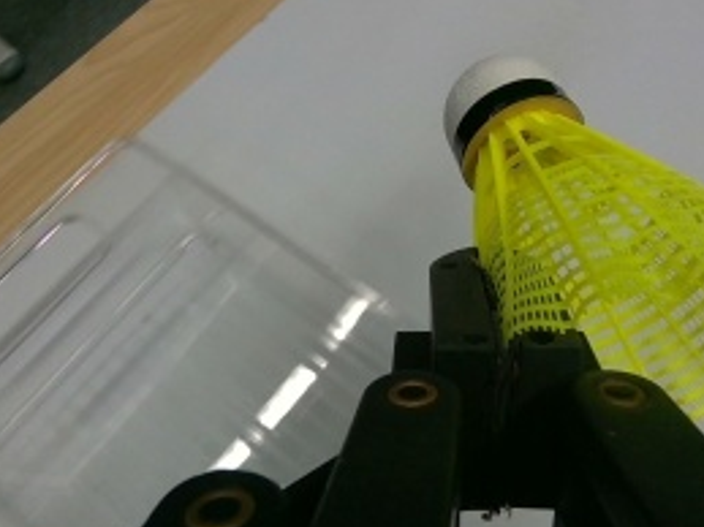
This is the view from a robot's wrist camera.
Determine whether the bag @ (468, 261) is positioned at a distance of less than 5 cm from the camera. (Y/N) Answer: no bag visible
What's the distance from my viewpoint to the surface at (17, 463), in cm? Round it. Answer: 28
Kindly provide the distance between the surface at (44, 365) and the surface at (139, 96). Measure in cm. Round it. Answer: 17
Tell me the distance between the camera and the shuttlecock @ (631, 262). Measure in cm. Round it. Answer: 9
